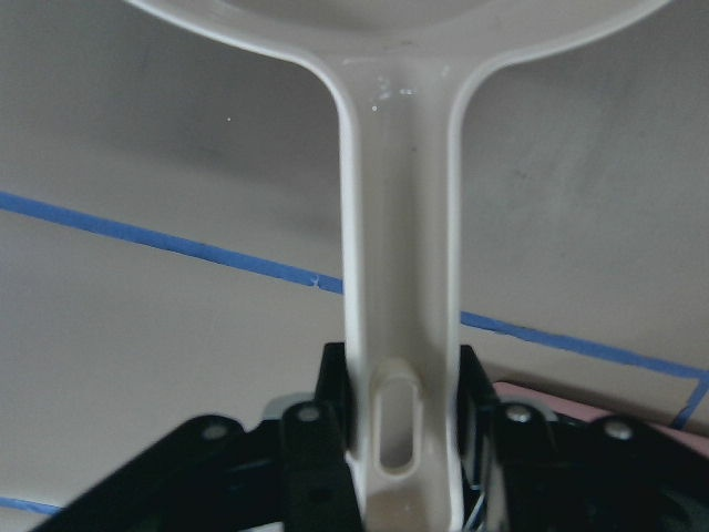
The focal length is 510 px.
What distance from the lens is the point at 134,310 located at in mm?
303

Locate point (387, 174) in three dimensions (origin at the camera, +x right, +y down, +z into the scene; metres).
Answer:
(0.008, -0.027, 0.152)

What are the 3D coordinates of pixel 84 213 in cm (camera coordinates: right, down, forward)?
(-14.7, -2.8, 27.4)

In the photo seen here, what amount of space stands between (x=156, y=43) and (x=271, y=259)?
121 mm

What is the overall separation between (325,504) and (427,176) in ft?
0.324

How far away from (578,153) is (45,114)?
272 millimetres

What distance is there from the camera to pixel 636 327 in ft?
1.071

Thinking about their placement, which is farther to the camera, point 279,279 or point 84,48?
point 279,279

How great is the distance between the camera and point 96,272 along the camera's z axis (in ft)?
0.957

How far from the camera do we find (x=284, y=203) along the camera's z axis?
0.899 feet

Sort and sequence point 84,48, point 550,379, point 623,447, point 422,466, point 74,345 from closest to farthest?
point 623,447 < point 422,466 < point 84,48 < point 74,345 < point 550,379

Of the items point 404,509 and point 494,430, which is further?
point 404,509

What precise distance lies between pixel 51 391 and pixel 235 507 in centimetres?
28.4

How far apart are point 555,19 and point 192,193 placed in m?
0.191

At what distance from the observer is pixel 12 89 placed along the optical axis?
0.244 metres

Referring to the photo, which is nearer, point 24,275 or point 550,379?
point 24,275

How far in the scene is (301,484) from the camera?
8.6 cm

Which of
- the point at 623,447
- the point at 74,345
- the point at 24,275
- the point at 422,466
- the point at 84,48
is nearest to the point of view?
the point at 623,447

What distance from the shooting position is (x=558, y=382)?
13.52 inches

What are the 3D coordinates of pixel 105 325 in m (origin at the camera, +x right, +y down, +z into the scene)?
(-0.152, 0.036, 0.307)

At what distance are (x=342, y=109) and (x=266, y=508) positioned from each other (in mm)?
105

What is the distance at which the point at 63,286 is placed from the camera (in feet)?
0.967

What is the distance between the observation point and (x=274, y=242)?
284 millimetres
